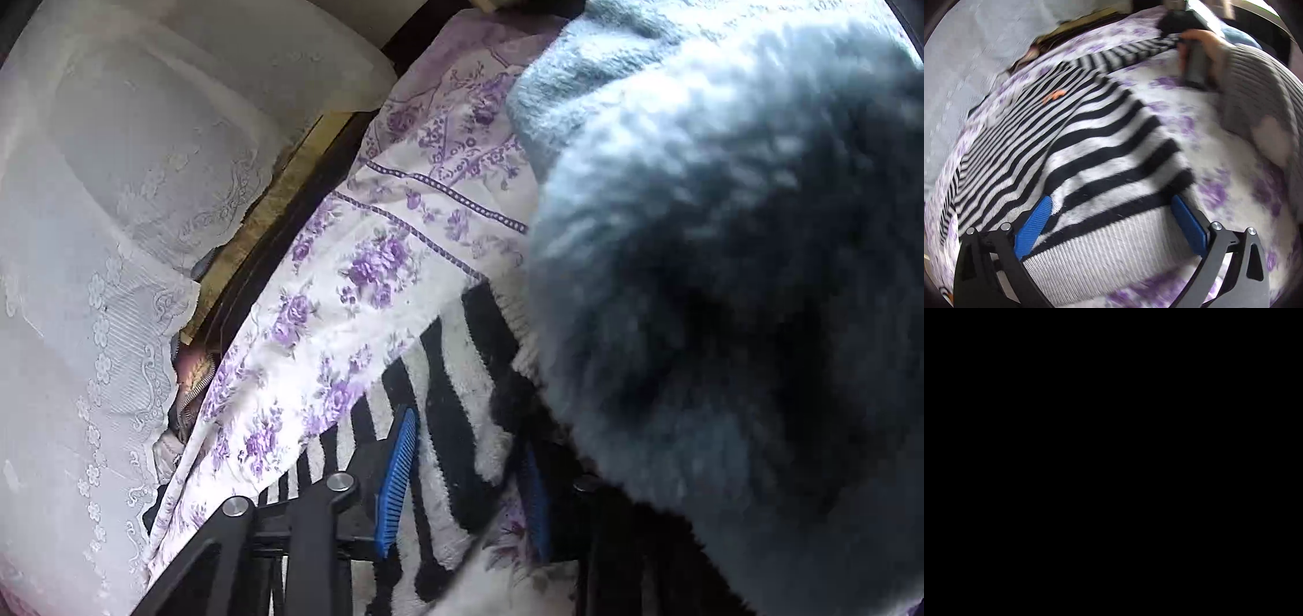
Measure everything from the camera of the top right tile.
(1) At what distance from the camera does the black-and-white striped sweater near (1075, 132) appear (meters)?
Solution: Approximately 0.143 m.
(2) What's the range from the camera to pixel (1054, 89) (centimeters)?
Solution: Approximately 25.3 cm.
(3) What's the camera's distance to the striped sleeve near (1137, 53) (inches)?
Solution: Approximately 9.2 in.
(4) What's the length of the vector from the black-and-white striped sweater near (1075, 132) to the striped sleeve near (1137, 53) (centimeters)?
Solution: Approximately 22.0 cm.
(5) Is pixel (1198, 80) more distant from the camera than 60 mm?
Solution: Yes.
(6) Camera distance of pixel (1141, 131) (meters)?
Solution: Approximately 0.136 m.
